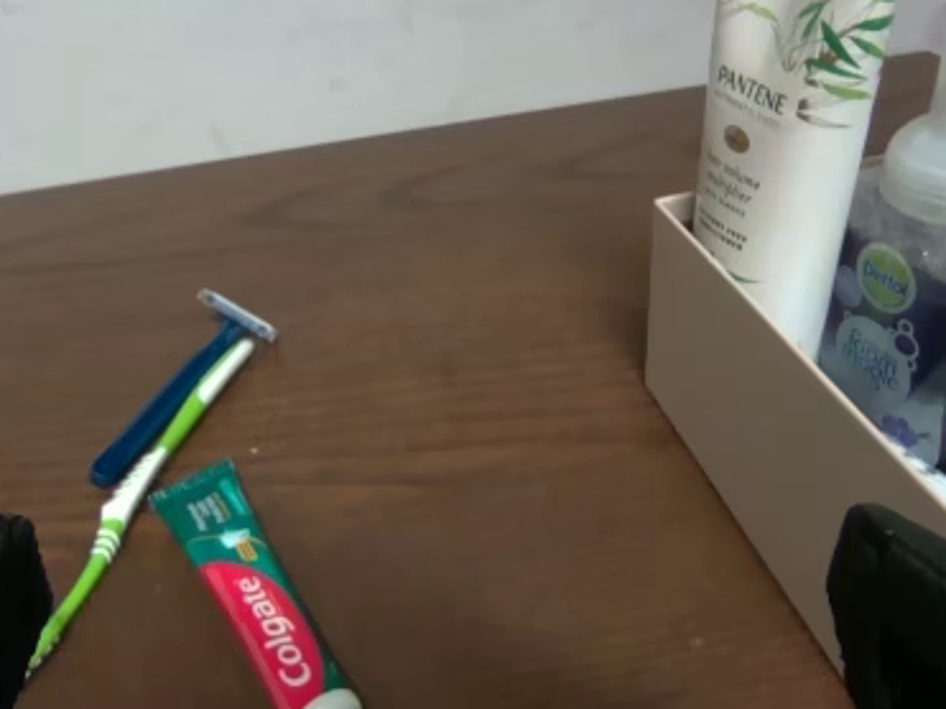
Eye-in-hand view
If only the left half of the picture were blacked out, would the green toothbrush near 123,501 be mostly blacked out too? Answer: yes
From the camera's view, does the green toothbrush near 123,501 add to the count of things on the gripper's right side? Answer: no
